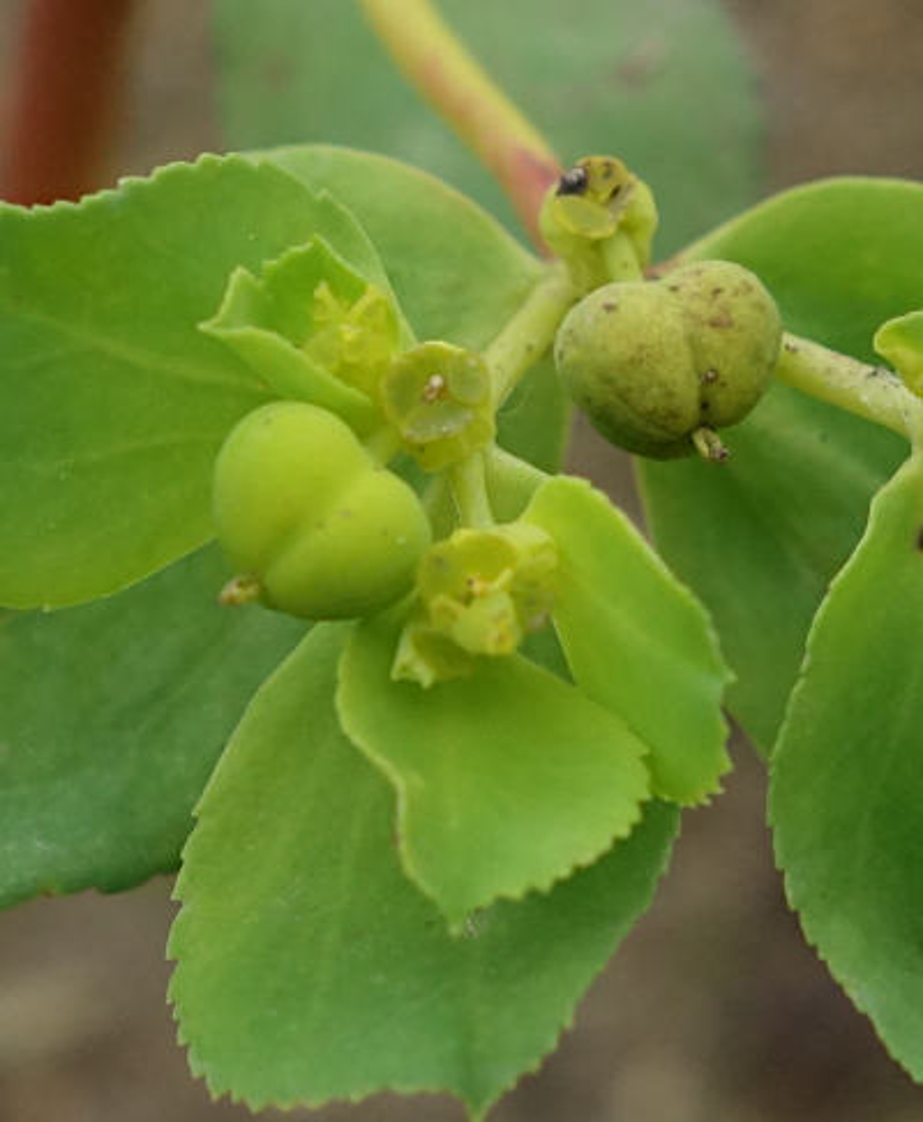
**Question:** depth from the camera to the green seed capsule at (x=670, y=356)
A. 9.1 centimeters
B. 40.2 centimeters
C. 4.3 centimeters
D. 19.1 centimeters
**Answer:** C.

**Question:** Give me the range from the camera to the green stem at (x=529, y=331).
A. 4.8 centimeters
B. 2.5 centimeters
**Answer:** A.

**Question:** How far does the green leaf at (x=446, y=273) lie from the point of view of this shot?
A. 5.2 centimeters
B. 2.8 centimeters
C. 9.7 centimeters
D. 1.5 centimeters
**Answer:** A.

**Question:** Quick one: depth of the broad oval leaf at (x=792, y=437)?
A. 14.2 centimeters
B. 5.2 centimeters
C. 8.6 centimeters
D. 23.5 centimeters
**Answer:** B.

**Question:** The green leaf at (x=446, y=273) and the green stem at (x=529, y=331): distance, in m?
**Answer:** 0.004 meters

